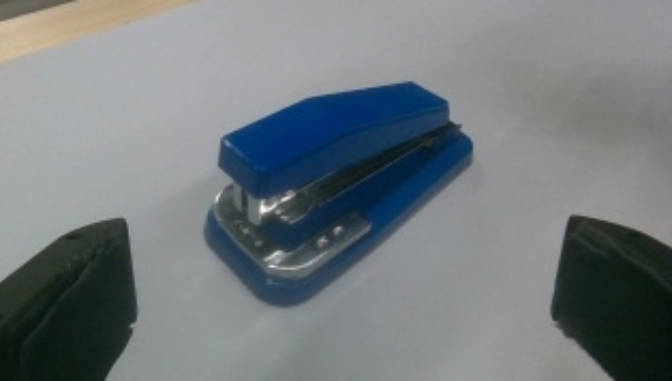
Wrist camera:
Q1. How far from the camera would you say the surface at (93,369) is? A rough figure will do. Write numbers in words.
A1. seventy-one millimetres

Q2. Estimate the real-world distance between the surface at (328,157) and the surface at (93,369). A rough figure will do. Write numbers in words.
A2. one hundred six millimetres

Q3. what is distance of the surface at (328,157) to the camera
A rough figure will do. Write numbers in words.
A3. one hundred sixty-two millimetres

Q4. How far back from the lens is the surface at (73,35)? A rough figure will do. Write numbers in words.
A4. three hundred twenty-nine millimetres

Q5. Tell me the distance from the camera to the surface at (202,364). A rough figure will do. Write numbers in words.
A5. one hundred fifty-three millimetres

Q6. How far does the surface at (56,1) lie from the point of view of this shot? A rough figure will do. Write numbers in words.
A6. one thousand two hundred fifty-nine millimetres

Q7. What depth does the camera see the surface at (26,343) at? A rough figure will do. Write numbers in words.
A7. fifty-six millimetres

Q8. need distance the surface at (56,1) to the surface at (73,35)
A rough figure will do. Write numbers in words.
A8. one thousand one hundred eighty-two millimetres

